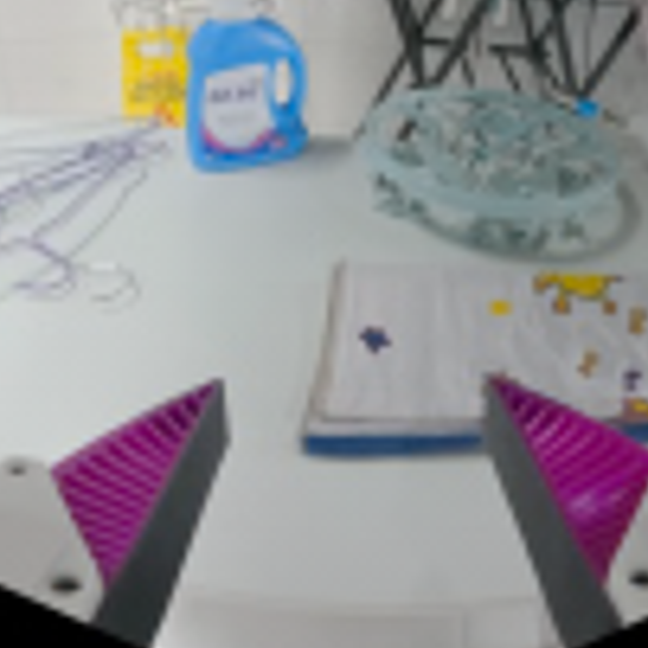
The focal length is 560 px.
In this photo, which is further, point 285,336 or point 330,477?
point 285,336

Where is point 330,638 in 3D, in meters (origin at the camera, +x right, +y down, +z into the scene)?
(0.000, 0.196, 0.301)

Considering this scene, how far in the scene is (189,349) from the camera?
467 millimetres

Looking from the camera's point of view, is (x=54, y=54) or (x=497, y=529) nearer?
(x=497, y=529)

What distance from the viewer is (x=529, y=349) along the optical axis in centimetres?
45.9

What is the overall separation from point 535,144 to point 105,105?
167.4 centimetres

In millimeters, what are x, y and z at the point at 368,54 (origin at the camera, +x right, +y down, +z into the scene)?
(143, -870, 1677)

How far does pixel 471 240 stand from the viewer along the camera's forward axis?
584 mm

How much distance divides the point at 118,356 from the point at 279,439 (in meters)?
0.156

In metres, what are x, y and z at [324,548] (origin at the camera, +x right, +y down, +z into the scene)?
(-0.002, 0.149, 0.347)

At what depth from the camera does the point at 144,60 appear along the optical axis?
1462 mm

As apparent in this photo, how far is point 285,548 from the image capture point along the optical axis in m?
0.346

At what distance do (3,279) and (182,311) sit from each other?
0.200m

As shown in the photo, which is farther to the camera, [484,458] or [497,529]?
[484,458]

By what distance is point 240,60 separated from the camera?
0.586 meters

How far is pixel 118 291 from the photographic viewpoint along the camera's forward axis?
0.511 m

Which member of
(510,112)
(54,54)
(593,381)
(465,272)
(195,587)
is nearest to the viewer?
(195,587)

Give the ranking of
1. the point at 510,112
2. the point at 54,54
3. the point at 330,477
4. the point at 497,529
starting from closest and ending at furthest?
1. the point at 497,529
2. the point at 330,477
3. the point at 510,112
4. the point at 54,54

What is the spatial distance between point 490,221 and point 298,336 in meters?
0.260

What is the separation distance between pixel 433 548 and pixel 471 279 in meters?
0.254

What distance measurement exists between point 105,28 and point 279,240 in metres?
1.528

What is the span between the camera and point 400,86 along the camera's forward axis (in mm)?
1679

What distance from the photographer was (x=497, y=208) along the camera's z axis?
20.66 inches
